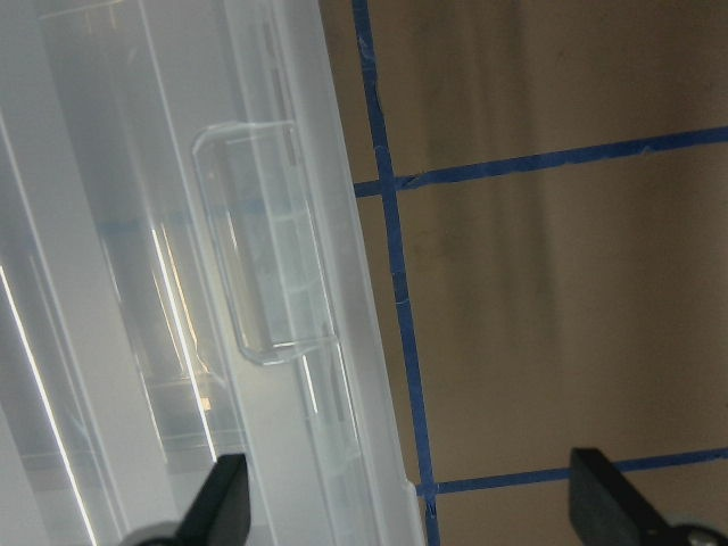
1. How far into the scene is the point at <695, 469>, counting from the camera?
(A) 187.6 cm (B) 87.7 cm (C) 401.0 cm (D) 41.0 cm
(D)
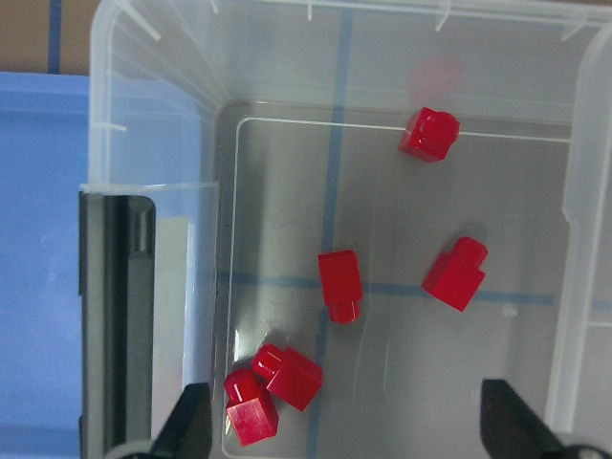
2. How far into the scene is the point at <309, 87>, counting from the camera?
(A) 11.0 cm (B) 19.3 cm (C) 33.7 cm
(C)
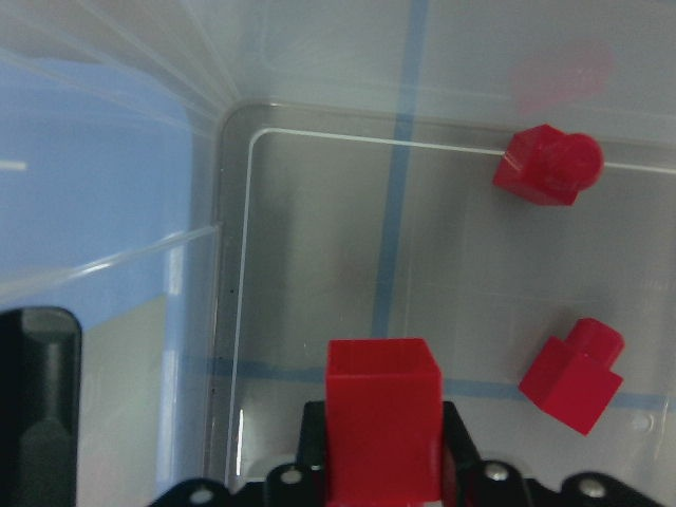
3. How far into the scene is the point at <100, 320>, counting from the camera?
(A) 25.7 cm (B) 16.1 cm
(B)
